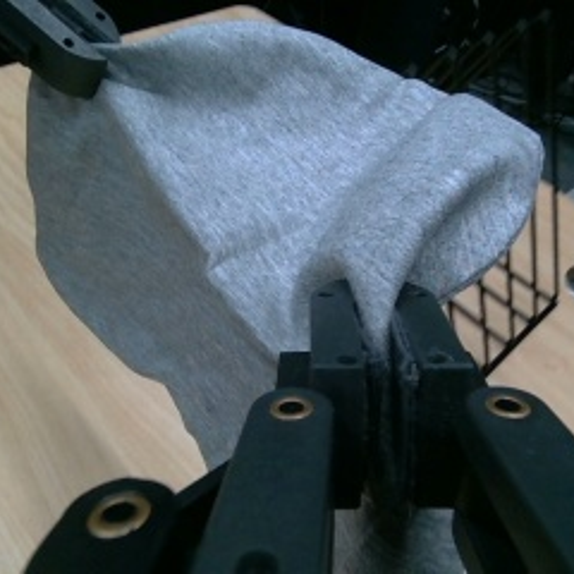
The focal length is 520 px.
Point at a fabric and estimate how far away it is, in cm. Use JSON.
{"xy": [273, 190], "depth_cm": 16.9}
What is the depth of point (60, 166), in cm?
19.5
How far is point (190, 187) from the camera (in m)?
0.166
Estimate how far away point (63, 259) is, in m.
0.212
